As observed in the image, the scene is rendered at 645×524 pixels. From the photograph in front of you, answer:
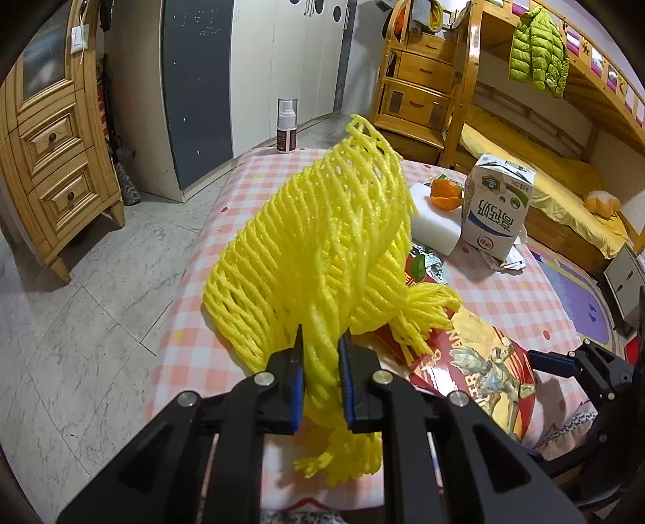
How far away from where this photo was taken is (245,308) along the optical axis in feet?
0.484

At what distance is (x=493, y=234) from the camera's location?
22.3 centimetres

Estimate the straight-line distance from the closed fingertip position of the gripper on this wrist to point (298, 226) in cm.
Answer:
6.1

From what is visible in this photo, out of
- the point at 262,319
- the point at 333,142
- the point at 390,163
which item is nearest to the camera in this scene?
the point at 390,163

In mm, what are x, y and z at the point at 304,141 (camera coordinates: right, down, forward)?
(-121, -924, 1574)

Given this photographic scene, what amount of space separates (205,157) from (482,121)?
216.2 centimetres

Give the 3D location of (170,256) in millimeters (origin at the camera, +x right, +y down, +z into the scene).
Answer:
(-528, -57, 751)

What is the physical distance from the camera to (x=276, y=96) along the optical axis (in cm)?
122.3

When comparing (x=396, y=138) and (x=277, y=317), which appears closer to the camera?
(x=277, y=317)

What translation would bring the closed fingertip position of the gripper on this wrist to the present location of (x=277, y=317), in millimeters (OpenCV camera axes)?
(-25, -9, 9)

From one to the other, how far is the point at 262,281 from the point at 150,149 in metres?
1.084

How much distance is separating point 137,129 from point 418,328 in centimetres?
121.5

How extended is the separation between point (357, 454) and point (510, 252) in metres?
0.284

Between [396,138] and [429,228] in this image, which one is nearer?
[429,228]

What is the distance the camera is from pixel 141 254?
29.15 inches

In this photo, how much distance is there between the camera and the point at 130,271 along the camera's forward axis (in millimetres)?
687

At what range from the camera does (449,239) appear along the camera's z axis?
8.38 inches

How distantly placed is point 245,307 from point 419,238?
17.3cm

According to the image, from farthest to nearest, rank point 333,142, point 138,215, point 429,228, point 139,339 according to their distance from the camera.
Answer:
1. point 333,142
2. point 138,215
3. point 139,339
4. point 429,228

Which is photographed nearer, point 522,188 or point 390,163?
point 390,163

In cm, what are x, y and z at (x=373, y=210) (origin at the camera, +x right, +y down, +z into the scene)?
(2.5, -3.0, 11.4)

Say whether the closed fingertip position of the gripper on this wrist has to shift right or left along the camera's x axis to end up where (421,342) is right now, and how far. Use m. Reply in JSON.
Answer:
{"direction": "right", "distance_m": 0.064}

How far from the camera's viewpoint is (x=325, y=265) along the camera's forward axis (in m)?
0.109

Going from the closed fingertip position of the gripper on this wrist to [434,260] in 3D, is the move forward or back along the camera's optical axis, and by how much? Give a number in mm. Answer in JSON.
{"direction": "forward", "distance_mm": 87}

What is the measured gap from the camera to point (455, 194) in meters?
0.219

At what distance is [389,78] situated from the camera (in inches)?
46.39

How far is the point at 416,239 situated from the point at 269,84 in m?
1.412
